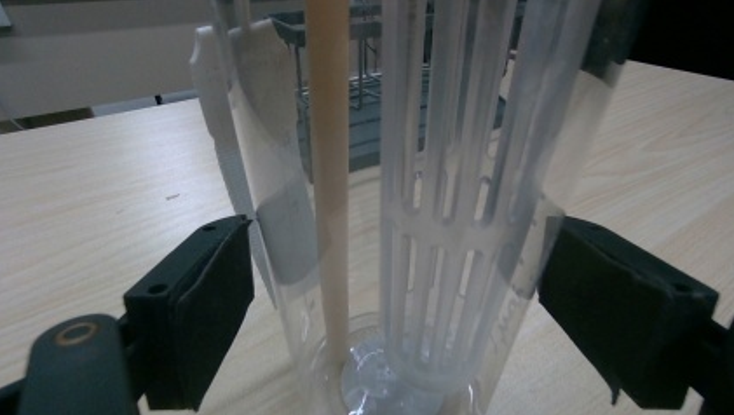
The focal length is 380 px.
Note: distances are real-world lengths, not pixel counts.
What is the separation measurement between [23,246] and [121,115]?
0.21 meters

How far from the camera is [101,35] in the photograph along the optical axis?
1265 mm

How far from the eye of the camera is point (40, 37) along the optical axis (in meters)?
1.20

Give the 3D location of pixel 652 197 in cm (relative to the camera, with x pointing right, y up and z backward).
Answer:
(19.6, 0.7, -25.7)

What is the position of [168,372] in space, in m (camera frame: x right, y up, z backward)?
(-0.035, -0.029, -0.066)

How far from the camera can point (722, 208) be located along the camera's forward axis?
0.25 m

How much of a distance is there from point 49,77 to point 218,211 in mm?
1468

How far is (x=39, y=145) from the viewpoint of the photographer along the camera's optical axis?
0.33m

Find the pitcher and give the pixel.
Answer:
[450,215]

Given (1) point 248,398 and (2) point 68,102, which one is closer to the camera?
(1) point 248,398

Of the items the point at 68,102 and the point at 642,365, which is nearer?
the point at 642,365

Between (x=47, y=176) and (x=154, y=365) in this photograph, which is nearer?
(x=154, y=365)

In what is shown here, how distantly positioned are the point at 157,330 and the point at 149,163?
0.28 m

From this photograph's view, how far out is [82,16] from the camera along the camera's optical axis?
1.22m

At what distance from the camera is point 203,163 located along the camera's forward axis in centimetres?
30.0

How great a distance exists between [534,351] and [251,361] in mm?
120

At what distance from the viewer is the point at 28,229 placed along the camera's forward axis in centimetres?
23.0

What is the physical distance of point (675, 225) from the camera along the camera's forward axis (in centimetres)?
23.2
